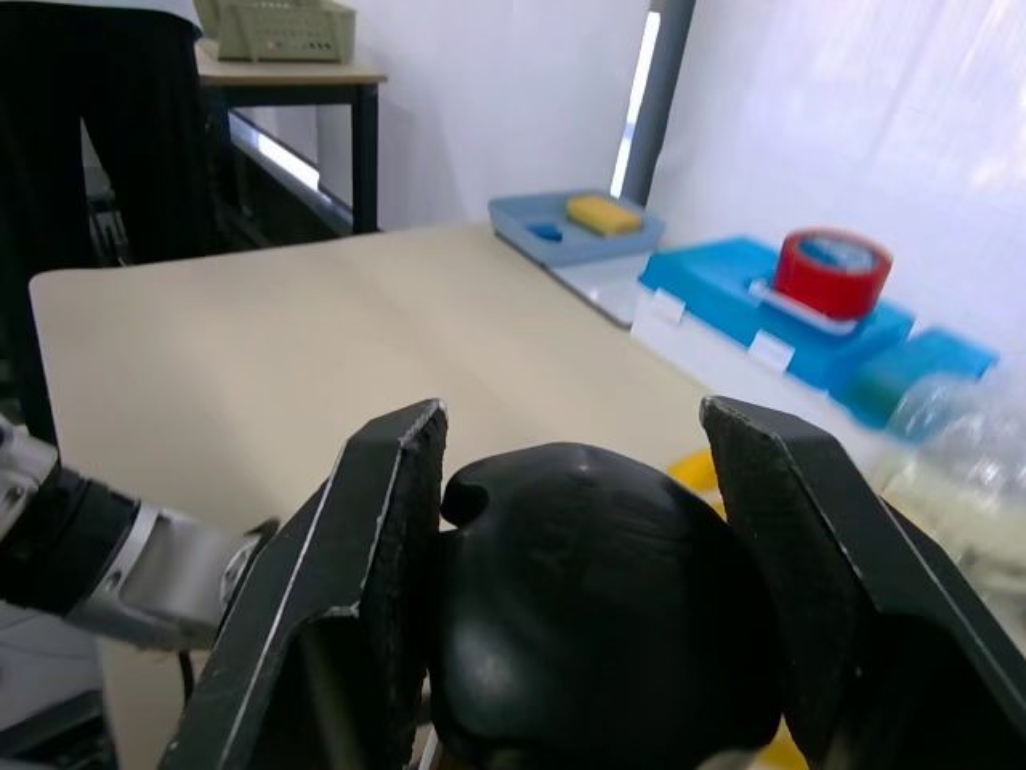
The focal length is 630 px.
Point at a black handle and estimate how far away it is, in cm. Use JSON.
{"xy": [584, 634], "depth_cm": 6.4}
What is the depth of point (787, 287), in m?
0.607
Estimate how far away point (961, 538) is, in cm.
42.1
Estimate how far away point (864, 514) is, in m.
0.064
